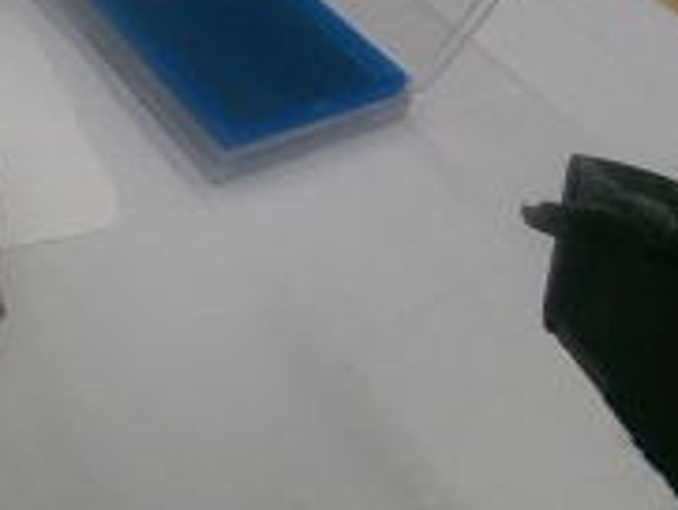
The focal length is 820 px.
What is the distance between the surface at (402, 316) and the surface at (50, 279), measured point to point? Roughly is fine. 99 mm.
What is the distance between the surface at (466, 403) and the surface at (530, 436), measured point to point? Roughly is fine. 18 mm.
What is the distance between the surface at (365, 106) and the surface at (552, 485), measured point to point? Roughly is fine. 130 mm.
Does the gap between the lens and the surface at (466, 403) exceed 100 mm? Write 1 for yes and 0 for no. 1
Which is closer: the surface at (402, 316), the surface at (50, 279)? The surface at (50, 279).
Give me the depth of the surface at (256, 403). Roughly is fine. 205 mm.
